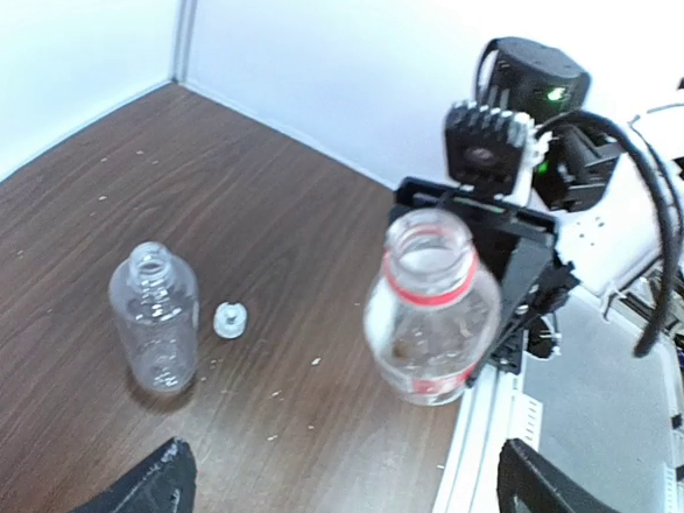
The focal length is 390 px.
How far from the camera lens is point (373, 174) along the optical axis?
711 mm

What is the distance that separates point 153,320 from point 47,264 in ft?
0.838

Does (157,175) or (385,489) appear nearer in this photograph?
(385,489)

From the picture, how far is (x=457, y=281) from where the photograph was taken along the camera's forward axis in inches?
4.79

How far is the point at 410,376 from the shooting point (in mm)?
156

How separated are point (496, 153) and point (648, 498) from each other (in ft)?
2.157

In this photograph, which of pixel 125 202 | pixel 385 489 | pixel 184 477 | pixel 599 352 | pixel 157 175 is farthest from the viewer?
pixel 599 352

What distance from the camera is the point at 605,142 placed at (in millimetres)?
264

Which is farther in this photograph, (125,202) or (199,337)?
(125,202)

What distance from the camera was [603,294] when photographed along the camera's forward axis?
0.681 meters

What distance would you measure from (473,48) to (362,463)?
585mm

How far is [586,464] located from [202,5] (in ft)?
3.358

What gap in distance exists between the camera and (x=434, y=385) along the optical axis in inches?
6.25

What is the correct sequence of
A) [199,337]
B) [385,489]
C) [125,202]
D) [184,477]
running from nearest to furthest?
[184,477] → [385,489] → [199,337] → [125,202]

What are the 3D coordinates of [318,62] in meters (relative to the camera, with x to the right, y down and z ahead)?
(-0.041, -0.343, 0.636)

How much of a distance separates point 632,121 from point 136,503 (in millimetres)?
419

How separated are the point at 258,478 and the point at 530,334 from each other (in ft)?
1.440

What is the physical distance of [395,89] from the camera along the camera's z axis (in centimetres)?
61.7

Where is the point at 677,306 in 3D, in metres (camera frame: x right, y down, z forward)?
(1.129, 0.163, 0.980)

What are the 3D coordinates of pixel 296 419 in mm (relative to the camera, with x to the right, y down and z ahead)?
(-46, 164, 371)

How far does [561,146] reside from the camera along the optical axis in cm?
25.3

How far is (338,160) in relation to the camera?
2.245ft

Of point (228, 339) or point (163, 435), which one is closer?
point (163, 435)
